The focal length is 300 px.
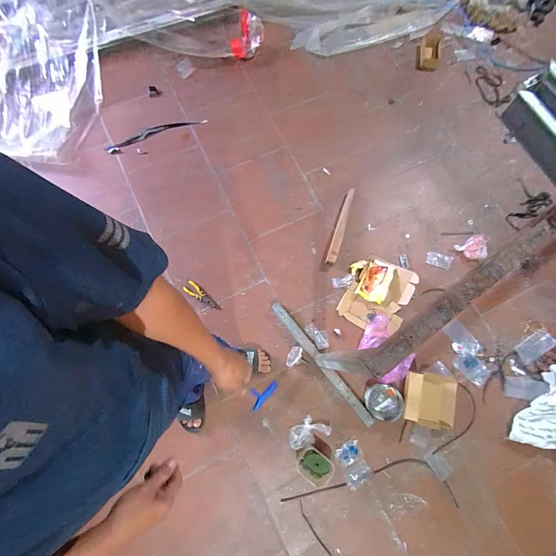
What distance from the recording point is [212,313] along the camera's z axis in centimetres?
133.5

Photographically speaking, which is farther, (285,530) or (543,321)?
(543,321)

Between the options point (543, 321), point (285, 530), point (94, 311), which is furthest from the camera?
point (543, 321)

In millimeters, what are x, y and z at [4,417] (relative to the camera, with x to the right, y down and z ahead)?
(-161, 83, 180)

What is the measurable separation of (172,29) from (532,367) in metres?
2.403

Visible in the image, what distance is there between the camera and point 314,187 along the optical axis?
4.986ft

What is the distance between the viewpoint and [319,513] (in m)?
1.125

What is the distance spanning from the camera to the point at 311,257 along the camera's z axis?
4.624 ft

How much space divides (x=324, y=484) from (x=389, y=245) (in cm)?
108.0

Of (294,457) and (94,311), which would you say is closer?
(94,311)

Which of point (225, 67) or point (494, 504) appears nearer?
point (494, 504)

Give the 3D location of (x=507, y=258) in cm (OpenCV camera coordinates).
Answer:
(40.7, -3.4, 51.8)

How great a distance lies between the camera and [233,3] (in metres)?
1.732

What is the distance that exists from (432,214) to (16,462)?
65.88 inches

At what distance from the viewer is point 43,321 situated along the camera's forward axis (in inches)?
8.00

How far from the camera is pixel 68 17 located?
160.0 centimetres

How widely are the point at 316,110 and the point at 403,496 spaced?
1870 mm

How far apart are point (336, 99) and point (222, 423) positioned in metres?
1.739

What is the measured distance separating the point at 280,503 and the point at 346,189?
4.669 ft

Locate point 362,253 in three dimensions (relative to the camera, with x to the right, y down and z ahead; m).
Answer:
(0.406, -0.111, 1.421)

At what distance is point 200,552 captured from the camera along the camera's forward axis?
1.098m

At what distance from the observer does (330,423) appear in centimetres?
119.8

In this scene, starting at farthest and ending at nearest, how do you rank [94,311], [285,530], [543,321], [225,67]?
[225,67]
[543,321]
[285,530]
[94,311]
